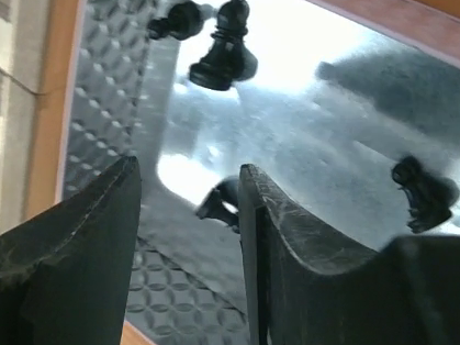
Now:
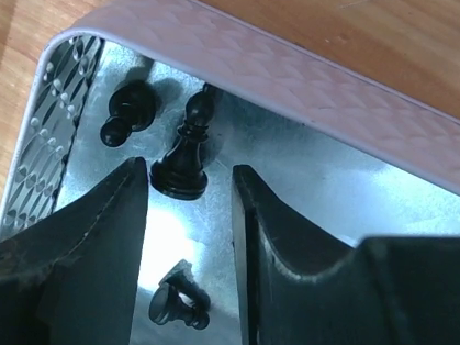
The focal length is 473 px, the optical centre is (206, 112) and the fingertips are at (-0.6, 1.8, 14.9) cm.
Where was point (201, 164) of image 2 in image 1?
[229, 62]
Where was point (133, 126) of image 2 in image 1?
[176, 33]
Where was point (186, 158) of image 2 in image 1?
[216, 55]
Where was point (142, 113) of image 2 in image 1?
[185, 23]
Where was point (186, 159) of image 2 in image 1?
[216, 56]
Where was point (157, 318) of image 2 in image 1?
[201, 213]
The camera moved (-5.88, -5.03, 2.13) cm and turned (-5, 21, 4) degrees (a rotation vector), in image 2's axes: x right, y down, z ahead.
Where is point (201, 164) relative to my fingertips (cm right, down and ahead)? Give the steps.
In image 1: (229, 62)
Lens distortion: small
Corrected for the turn = (229, 62) rotated by (5, -21, -4) degrees = (44, 20)
Disparity in x = 44 - 201 = -157 px
Pixels from centre = 44 - 206 = -162 px
Depth = (focal length · move right - pixels from centre · move ahead) / disparity = (473 · (-5.88) - (-162) · 2.13) / (-157) = (-2781.24 - (-345.06)) / (-157) = -2436.18 / (-157) = 15.5 cm
Right of the camera = (x - centre x) · depth / focal length = (201 - 206) · 15.5 / 473 = -0.2 cm
Down from the camera = (y - centre y) · depth / focal length = (164 - 112) · 15.5 / 473 = 1.7 cm
From the fingertips = (right, down, depth) - fingertips = (-0.2, 1.7, 15.5) - (-0.6, 1.8, 14.9) = (0.4, -0.1, 0.6) cm
Between the fingers? yes
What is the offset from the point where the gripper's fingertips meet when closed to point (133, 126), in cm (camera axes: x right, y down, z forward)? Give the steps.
In image 1: (176, 33)
Lens distortion: small
Corrected for the turn = (176, 33) rotated by (5, -21, -4) degrees = (-21, -12)
Disparity in x = -21 - 133 = -154 px
Pixels from centre = -21 - 206 = -227 px
Depth = (focal length · move right - pixels from centre · move ahead) / disparity = (473 · (-5.88) - (-227) · 2.13) / (-154) = (-2781.24 - (-483.51)) / (-154) = -2297.73 / (-154) = 14.9 cm
Right of the camera = (x - centre x) · depth / focal length = (133 - 206) · 14.9 / 473 = -2.3 cm
Down from the camera = (y - centre y) · depth / focal length = (126 - 112) · 14.9 / 473 = 0.4 cm
From the fingertips = (right, down, depth) - fingertips = (-2.3, 0.4, 14.9) - (-0.6, 1.8, 14.9) = (-1.7, -1.4, 0.0) cm
Between the fingers? maybe
